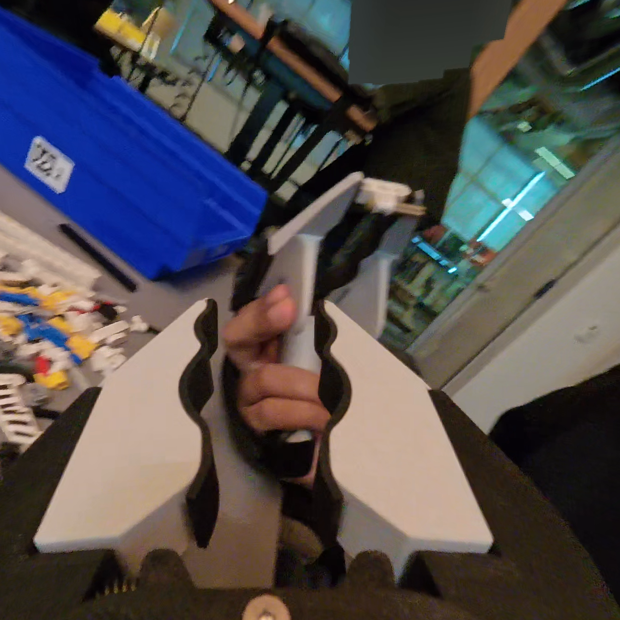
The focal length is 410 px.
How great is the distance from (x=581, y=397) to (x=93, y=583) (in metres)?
0.322

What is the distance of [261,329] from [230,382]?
0.070 metres

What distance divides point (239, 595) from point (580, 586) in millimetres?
49

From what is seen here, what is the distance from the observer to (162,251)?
1.167 ft

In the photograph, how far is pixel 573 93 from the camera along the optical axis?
384.1 cm

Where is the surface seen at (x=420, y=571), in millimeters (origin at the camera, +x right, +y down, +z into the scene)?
(16, 41, 61)

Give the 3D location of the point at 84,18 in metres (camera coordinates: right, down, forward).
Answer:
(-1.155, -1.443, 2.071)

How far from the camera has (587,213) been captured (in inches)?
129.15

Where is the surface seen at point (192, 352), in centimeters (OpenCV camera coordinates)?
(-3.2, 1.2, 10.2)

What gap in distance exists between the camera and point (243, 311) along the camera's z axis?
0.787ft

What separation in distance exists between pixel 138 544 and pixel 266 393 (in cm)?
17.0

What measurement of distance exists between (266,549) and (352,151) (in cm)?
189.2

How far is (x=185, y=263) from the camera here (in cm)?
36.3

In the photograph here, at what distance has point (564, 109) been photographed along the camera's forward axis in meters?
3.915

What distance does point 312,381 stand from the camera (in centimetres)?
23.0

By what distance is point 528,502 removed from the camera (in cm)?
7.0

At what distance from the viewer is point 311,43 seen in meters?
1.438
